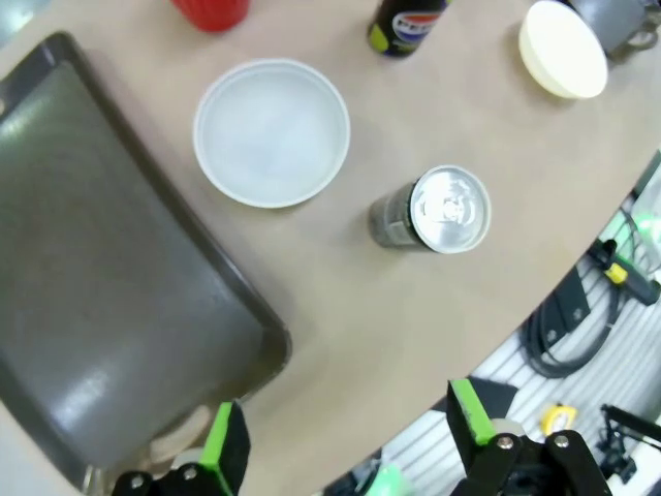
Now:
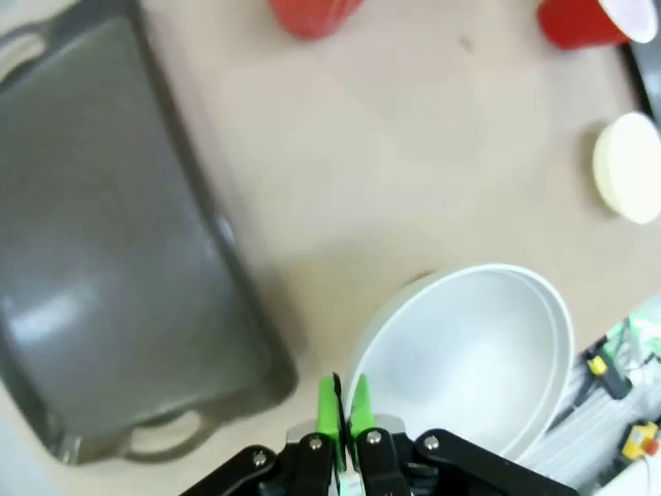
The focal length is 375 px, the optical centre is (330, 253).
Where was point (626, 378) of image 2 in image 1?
[652, 280]
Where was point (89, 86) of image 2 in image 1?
[47, 125]
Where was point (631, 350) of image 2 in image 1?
[648, 253]
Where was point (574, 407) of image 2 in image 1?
[610, 326]
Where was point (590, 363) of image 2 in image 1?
[609, 273]
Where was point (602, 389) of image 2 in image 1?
[633, 299]
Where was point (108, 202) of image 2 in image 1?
[82, 217]
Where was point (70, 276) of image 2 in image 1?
[61, 297]
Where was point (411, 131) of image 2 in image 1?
[335, 79]
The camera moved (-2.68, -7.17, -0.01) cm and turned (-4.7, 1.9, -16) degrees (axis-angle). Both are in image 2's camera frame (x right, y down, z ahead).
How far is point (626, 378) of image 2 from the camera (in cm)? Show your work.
Same point in image 1: (652, 280)
Lens distortion: too large to triangulate
Depth ≈ 51.8 cm
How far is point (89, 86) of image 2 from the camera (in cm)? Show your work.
Same point in image 1: (47, 125)
Lens distortion: too large to triangulate
Depth ≈ 24.6 cm
